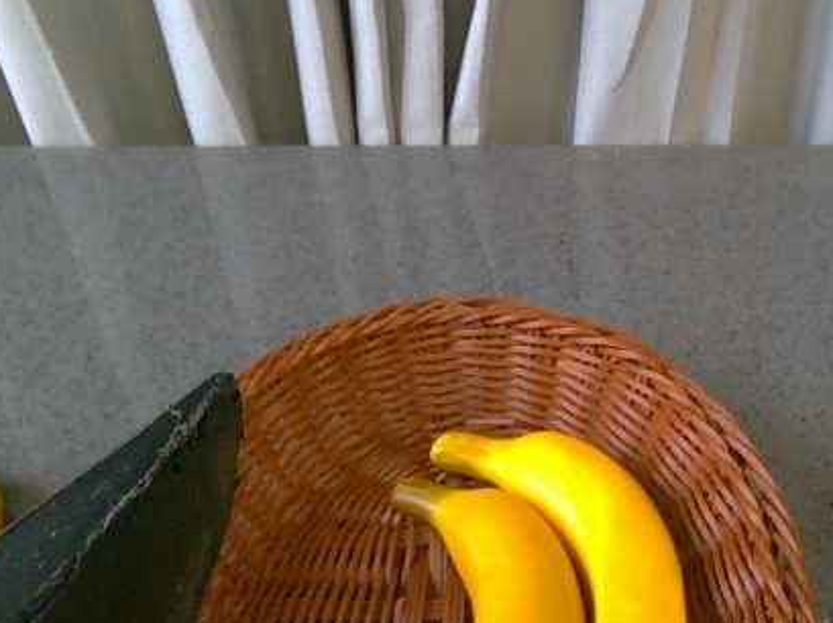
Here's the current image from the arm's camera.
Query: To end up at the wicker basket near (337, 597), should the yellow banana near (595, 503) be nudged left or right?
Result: left
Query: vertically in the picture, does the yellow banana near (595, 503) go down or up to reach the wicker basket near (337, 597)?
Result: down
